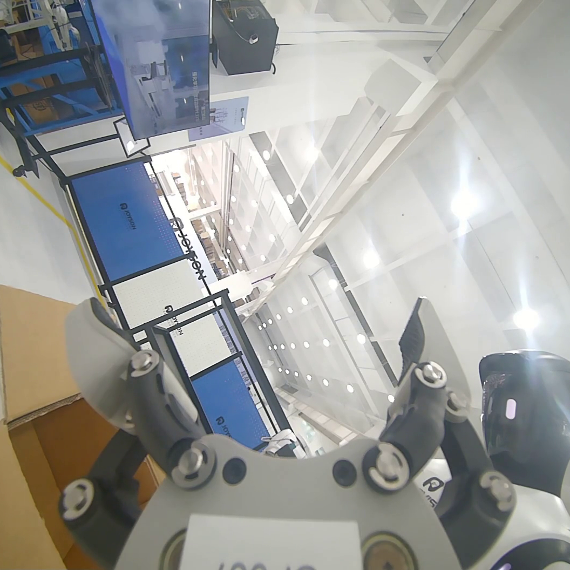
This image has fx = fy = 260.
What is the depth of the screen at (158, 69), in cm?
220.5
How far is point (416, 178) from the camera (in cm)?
487.5
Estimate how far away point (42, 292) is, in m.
1.715
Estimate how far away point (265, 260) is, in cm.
698.4
